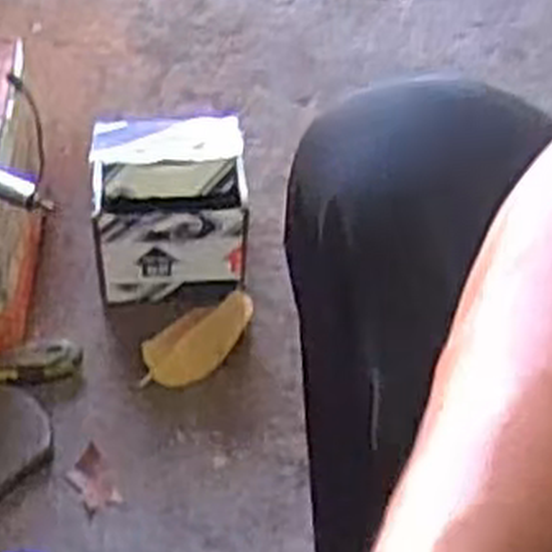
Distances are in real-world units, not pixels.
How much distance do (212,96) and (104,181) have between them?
30.3cm

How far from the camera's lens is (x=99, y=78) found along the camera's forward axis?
115.9cm

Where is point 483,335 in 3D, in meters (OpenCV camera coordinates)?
(0.066, 0.019, 0.374)

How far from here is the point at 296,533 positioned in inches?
32.58

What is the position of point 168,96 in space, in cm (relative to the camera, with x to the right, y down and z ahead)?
(-11.0, -18.3, 114.8)

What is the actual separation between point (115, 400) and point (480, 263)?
530 millimetres

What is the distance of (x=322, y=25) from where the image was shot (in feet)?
4.061

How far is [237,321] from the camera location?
937mm

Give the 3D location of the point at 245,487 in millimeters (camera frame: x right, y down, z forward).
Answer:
(-23, 158, 853)

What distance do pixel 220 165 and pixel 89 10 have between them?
0.452 m

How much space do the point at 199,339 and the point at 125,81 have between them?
0.355 metres

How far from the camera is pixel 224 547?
0.818m

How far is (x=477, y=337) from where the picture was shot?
375 millimetres

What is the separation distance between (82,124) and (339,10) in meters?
0.322

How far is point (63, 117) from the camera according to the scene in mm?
1113

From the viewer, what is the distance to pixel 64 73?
45.32 inches

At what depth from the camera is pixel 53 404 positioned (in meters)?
0.873

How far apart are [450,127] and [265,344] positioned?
457 millimetres
